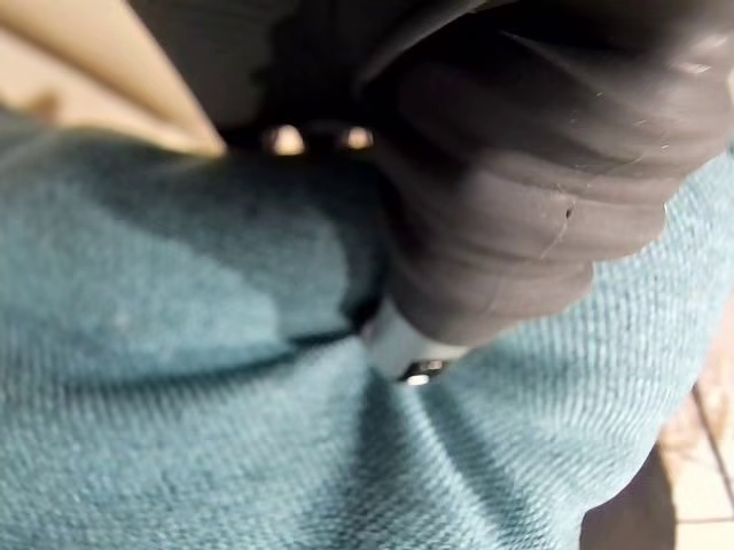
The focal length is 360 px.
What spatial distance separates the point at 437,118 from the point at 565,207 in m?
0.03

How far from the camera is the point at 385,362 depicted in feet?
0.33

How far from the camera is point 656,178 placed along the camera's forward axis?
63 mm

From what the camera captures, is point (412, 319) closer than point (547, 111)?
No

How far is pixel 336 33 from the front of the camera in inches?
3.29

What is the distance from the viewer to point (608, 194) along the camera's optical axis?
0.213 feet

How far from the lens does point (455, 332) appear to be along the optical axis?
0.08m

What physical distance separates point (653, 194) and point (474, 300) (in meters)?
0.04

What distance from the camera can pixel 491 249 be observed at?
0.07m

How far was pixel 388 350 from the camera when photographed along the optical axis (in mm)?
98

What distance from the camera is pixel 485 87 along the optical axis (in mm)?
61

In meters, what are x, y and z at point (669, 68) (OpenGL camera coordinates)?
(0.042, 0.033, -0.052)

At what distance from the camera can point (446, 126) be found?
67mm

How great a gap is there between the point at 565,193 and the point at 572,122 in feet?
0.04

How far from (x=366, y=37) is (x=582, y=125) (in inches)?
1.75

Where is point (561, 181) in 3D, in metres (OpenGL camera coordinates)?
(0.033, 0.020, -0.063)

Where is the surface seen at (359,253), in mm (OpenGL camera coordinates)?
(-5, 13, -109)

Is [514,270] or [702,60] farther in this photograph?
[514,270]

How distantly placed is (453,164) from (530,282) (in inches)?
1.19
